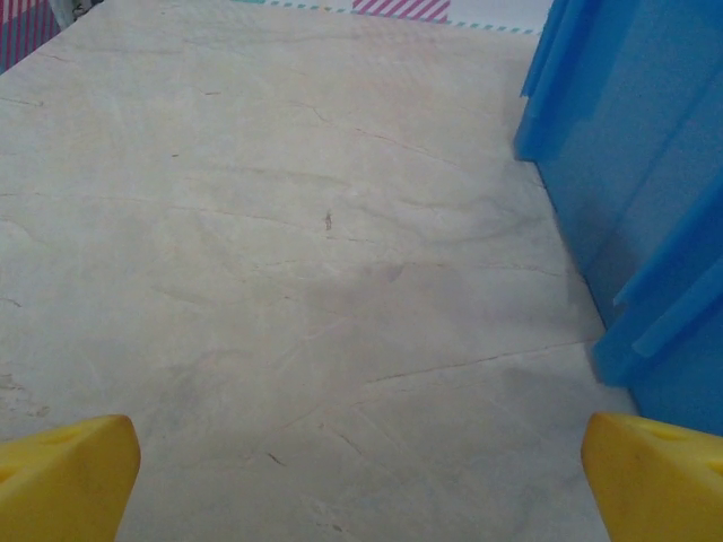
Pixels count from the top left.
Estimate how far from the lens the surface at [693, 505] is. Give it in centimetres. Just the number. 6.5
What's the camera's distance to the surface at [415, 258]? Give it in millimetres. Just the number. 196
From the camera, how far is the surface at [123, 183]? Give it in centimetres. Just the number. 21.6
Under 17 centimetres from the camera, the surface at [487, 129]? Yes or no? no
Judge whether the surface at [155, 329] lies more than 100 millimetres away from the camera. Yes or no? yes
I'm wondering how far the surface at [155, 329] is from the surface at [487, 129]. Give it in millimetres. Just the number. 216
